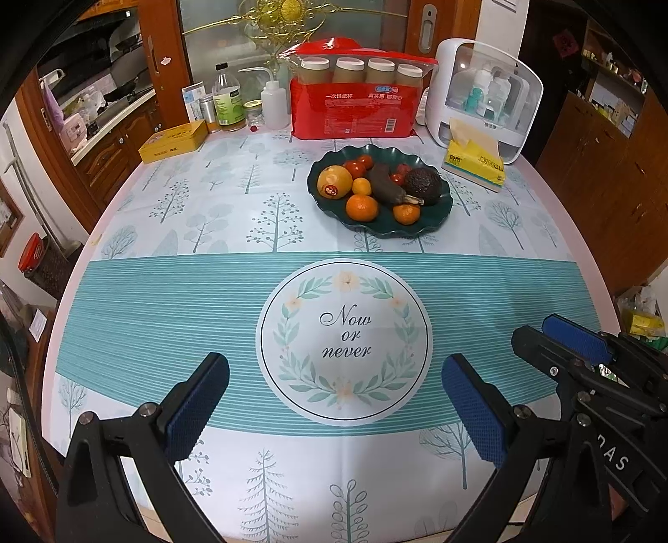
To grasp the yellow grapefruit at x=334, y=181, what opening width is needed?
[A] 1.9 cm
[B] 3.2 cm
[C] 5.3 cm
C
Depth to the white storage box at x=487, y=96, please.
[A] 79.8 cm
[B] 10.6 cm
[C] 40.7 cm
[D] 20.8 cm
C
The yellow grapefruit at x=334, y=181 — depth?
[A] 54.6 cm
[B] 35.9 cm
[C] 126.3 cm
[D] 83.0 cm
B
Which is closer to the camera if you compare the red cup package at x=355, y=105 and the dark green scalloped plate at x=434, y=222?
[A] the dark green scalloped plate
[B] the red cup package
A
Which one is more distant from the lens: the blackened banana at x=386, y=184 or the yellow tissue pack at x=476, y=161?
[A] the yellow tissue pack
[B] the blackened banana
A
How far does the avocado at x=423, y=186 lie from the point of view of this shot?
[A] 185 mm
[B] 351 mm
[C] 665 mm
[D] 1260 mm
B
